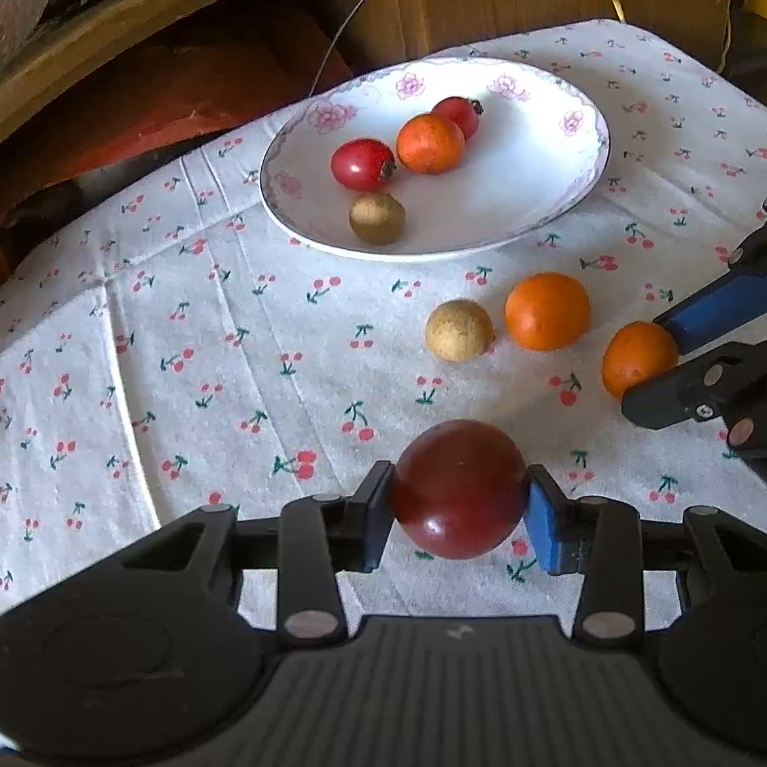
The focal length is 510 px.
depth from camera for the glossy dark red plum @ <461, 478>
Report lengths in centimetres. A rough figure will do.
13 centimetres.
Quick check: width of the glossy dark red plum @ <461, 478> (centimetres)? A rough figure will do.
4 centimetres.
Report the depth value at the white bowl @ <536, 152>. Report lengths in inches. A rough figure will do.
10 inches.
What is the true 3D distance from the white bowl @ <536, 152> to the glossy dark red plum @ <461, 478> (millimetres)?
200 millimetres.
